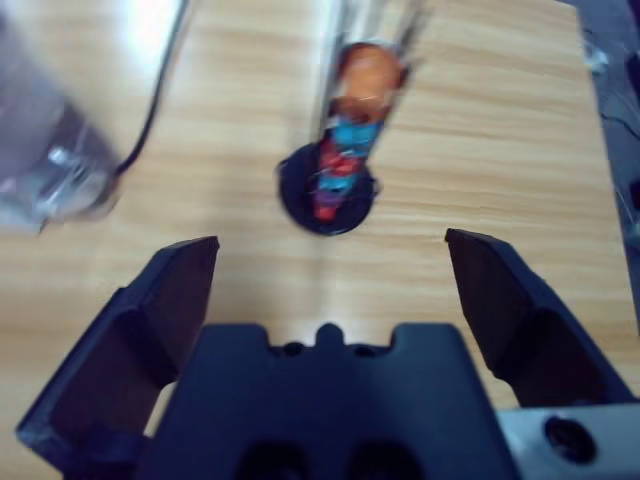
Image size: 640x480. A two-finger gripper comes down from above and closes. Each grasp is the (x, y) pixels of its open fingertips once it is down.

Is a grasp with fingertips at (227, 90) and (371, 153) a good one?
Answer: No

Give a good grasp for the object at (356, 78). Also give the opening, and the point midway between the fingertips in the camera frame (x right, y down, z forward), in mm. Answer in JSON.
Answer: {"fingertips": [[317, 68], [409, 115]], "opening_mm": 59, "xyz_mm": [20, -93, 170]}

